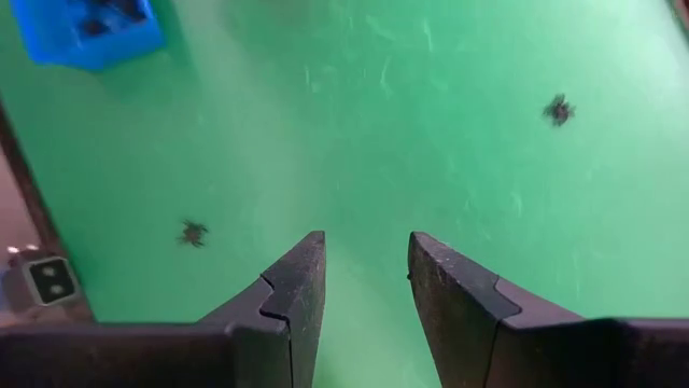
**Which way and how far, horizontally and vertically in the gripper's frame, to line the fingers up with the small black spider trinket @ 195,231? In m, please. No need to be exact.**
left 0.17 m, down 0.11 m

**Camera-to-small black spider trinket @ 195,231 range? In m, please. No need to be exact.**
0.37 m

